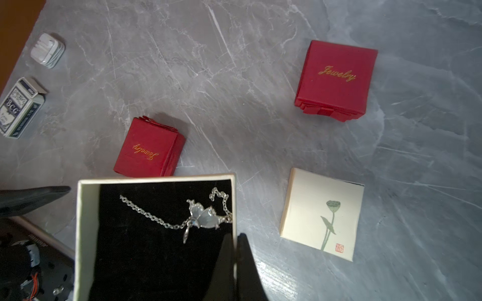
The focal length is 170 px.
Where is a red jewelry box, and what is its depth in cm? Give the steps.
Position in the image: (151, 149)
Endpoints: (124, 141), (177, 162)
Apparent span = √((177 − 124)² + (162 − 141)²) = 57 px
Real span ≈ 8.8 cm
Depth = focal length × real span ÷ apparent span = 170 × 8.8 ÷ 57 = 26.2 cm
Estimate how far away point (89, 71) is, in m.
0.34
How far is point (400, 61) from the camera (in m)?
0.25
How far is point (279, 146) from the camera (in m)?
0.26
